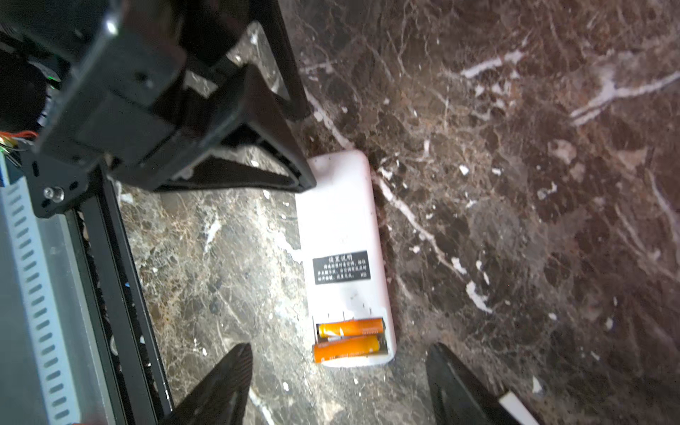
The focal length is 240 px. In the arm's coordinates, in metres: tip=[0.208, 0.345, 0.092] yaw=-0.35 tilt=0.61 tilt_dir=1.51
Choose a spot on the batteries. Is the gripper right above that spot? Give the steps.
Batteries: at (350, 328)
Where the gripper would land: (353, 316)
Gap right in the image ≈ -0.002 m
Gap up in the image ≈ -0.007 m
Image right, in the arm's axes = (cos(yaw), sin(yaw)) = (cos(-0.35), sin(-0.35)) = (0.939, -0.343)
Image up, in the arm's axes = (-sin(yaw), cos(yaw)) = (0.343, 0.939)
Move = gap right * image right + gap up * image up = -0.002 * (0.939, -0.343) + (-0.007) * (0.343, 0.939) = (-0.004, -0.006) m
New position = tip + move = (0.208, 0.345) + (-0.004, -0.006) = (0.204, 0.339) m
Distance to move = sqrt((-0.004)^2 + (-0.006)^2) = 0.007 m
Lined up (within 0.02 m)? 0.007 < 0.02, so yes
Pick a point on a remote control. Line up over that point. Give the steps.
Remote control: at (340, 227)
Where the gripper would land: (353, 316)
Gap right in the image ≈ -0.007 m
Gap up in the image ≈ 0.053 m
Image right, in the arm's axes = (cos(yaw), sin(yaw)) = (cos(-0.35), sin(-0.35)) = (0.939, -0.343)
Image up, in the arm's axes = (-sin(yaw), cos(yaw)) = (0.343, 0.939)
Move = gap right * image right + gap up * image up = -0.007 * (0.939, -0.343) + 0.053 * (0.343, 0.939) = (0.012, 0.052) m
New position = tip + move = (0.208, 0.345) + (0.012, 0.052) = (0.220, 0.397) m
Distance to move = sqrt(0.012^2 + 0.052^2) = 0.053 m
Lined up to begin with (within 0.02 m)? 0.053 >= 0.02, so no
